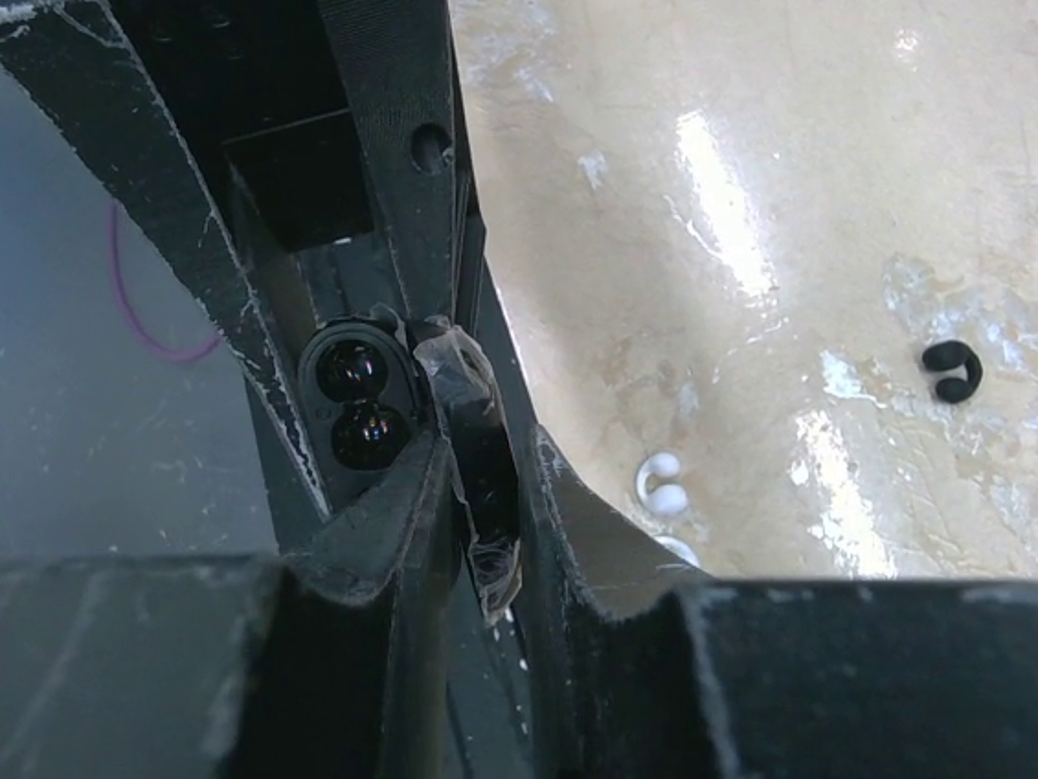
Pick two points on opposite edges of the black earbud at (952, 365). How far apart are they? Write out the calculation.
Real size ≈ 2.7 cm
Opposite edges: (943, 343), (968, 400)
Apparent size = √((968 - 943)² + (400 - 343)²) = 62 px
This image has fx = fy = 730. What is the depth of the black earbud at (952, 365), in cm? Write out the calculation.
Distance from the camera = focal length × real size / apparent size = 730 × 2.7 / 62 = 31.8 cm
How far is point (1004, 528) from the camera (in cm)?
30.0
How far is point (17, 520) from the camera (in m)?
0.424
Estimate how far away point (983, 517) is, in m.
0.303
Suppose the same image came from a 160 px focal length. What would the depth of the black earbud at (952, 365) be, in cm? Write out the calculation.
Distance from the camera = focal length × real size / apparent size = 160 × 2.7 / 62 = 7.0 cm
